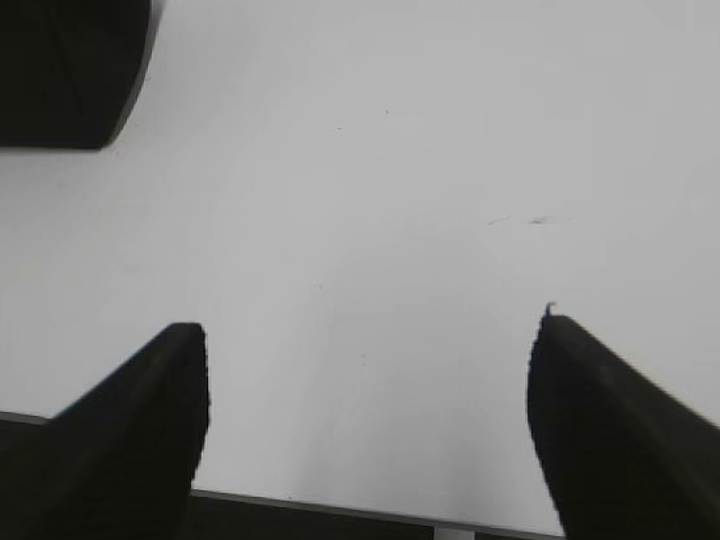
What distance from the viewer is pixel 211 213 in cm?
38.4

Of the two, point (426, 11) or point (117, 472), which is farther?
point (426, 11)

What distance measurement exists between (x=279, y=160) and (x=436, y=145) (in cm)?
10.2

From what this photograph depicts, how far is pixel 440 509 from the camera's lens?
0.306 meters

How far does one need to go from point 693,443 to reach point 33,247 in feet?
1.212

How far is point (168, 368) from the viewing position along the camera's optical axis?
0.327 ft

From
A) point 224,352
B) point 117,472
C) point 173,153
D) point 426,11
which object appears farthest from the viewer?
point 426,11

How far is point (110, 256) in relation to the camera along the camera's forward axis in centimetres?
36.8

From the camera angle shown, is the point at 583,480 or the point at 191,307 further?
the point at 191,307

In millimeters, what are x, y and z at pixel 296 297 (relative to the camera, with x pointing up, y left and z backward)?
(-15, 35, -357)

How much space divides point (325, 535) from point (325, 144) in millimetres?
751

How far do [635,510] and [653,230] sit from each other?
34.1 centimetres

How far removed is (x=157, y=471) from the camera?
0.098 metres

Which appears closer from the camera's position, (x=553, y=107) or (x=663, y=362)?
(x=663, y=362)

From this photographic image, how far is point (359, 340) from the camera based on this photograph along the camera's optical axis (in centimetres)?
34.5

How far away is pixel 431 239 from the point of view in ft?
1.240

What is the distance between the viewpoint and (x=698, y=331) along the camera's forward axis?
1.160 feet

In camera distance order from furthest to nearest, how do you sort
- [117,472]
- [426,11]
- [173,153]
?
1. [426,11]
2. [173,153]
3. [117,472]

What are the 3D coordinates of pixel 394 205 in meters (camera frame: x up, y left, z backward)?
(0.039, -0.021, -0.390)

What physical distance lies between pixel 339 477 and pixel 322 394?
0.042 meters

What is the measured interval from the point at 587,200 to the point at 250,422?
0.239 m

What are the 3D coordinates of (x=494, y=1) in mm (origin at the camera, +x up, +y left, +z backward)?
(207, -103, -485)

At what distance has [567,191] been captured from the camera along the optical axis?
1.307ft
